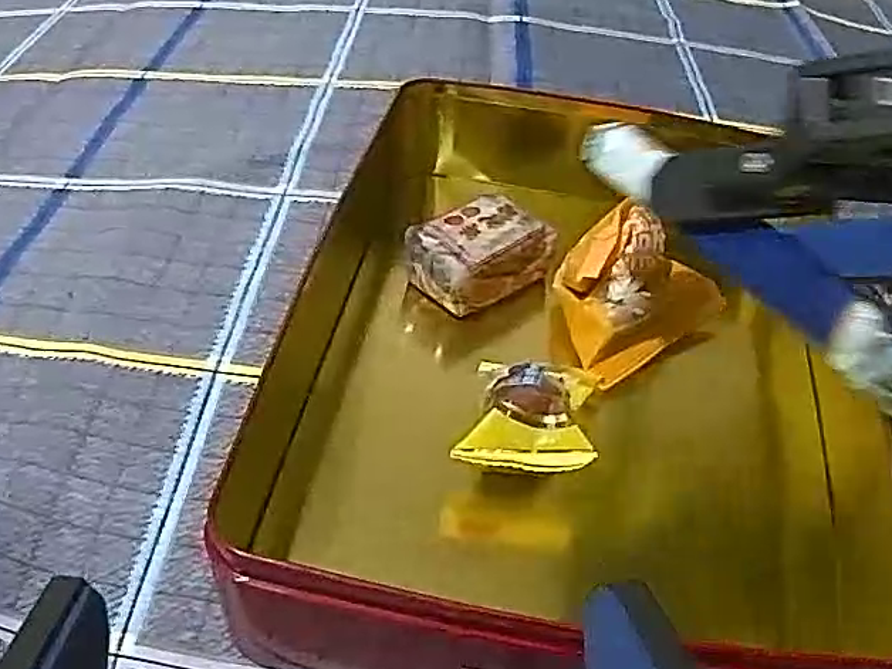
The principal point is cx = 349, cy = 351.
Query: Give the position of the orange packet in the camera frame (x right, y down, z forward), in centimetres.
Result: [9.4, -2.7, 28.7]
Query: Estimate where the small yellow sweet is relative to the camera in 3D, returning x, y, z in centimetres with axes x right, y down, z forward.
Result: [5.2, 1.5, 24.8]
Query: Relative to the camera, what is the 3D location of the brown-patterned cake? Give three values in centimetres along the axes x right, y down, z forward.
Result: [4.6, -4.2, 30.5]
